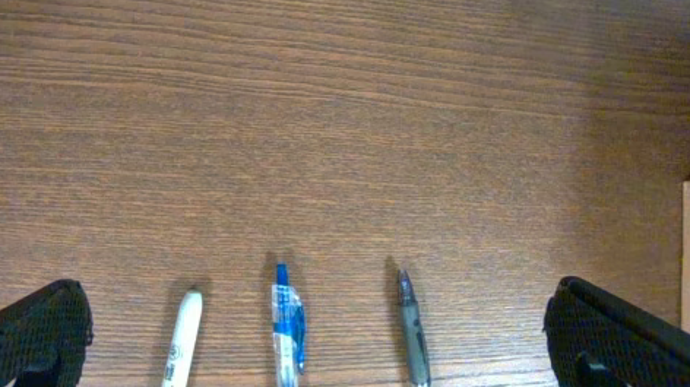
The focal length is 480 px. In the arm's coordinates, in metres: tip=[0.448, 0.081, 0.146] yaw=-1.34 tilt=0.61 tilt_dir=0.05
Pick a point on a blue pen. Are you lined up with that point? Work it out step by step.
Blue pen: at (287, 303)
Going straight down, the gripper lands at: (285, 243)
Offset right in the image ≈ 0.001 m
Offset up in the image ≈ -0.029 m
Image right, in the arm's axes = (cos(yaw), sin(yaw)) = (cos(-1.34), sin(-1.34)) = (0.229, -0.973)
Image up, in the arm's axes = (-sin(yaw), cos(yaw)) = (0.973, 0.229)
Move = offset right × image right + offset up × image up = 0.001 × (0.229, -0.973) + (-0.029) × (0.973, 0.229) = (-0.028, -0.008) m
New position = tip + move = (0.448, 0.081) + (-0.028, -0.008) = (0.420, 0.073) m
Distance to move = √((-0.028)² + (-0.008)²) = 0.029 m
Lined up (within 0.02 m)? 0.029 ≥ 0.02, so no
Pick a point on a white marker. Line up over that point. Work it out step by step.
White marker: at (189, 310)
Going straight down, the gripper lands at: (285, 243)
Offset right in the image ≈ -0.047 m
Offset up in the image ≈ -0.032 m
Image right, in the arm's axes = (cos(yaw), sin(yaw)) = (cos(-1.34), sin(-1.34)) = (0.229, -0.973)
Image up, in the arm's axes = (-sin(yaw), cos(yaw)) = (0.973, 0.229)
Move = offset right × image right + offset up × image up = -0.047 × (0.229, -0.973) + (-0.032) × (0.973, 0.229) = (-0.042, 0.038) m
New position = tip + move = (0.448, 0.081) + (-0.042, 0.038) = (0.406, 0.119) m
Distance to move = √((-0.042)² + 0.038²) = 0.057 m
Lined up to begin with (within 0.02 m)? 0.057 ≥ 0.02, so no
